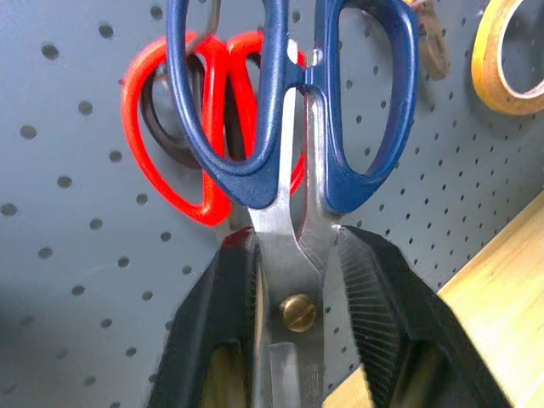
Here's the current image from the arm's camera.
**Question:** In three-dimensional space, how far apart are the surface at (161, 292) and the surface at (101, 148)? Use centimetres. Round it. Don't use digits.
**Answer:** nine centimetres

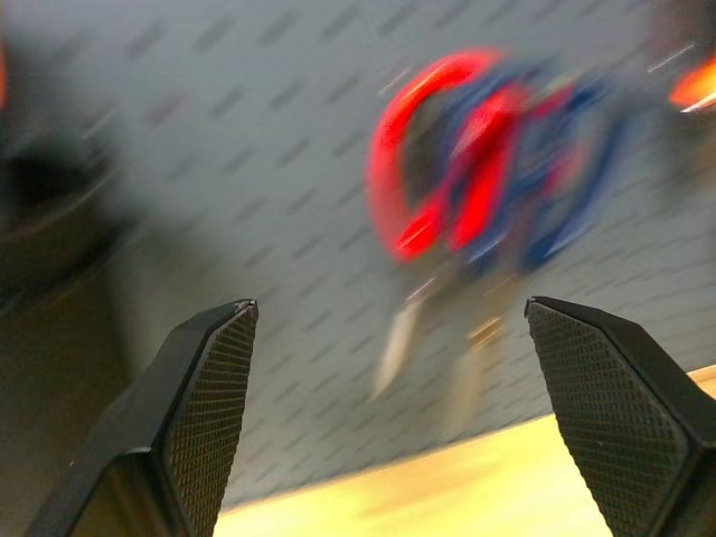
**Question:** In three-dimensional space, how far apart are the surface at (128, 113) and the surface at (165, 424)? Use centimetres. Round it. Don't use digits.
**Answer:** fifteen centimetres

